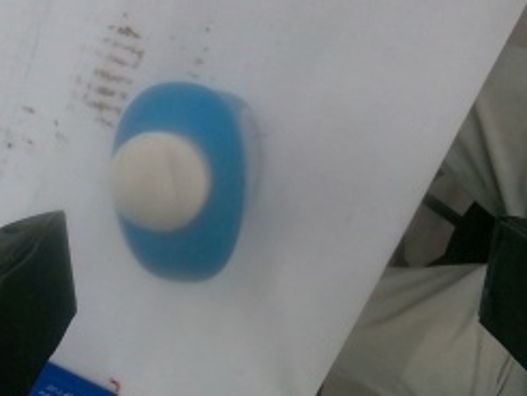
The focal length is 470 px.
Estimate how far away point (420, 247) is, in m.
0.882
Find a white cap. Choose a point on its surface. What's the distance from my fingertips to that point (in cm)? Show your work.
Where the fingertips would meet: at (269, 230), depth ≈ 11.4 cm
White cap: at (157, 172), depth ≈ 14.3 cm
Ahead = object depth - fingertip depth = 14.3 - 11.4 = 2.9 cm
Right of the fingertips ≈ -3.2 cm
Down from the fingertips ≈ -1.6 cm
Distance = √(ahead² + right² + down²) = √(2.9² + (-3.2)² + (-1.6)²) = 4.6 cm
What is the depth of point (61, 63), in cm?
33.8
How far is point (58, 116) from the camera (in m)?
0.344
